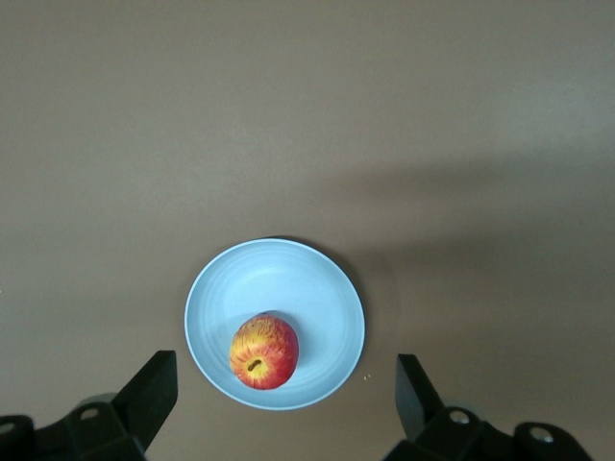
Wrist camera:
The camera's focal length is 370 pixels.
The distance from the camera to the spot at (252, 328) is 385 mm.
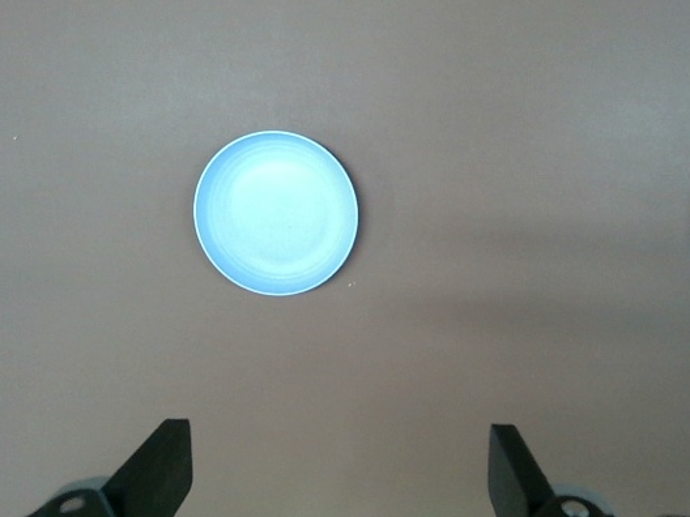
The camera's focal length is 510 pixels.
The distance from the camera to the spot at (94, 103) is 631 mm.
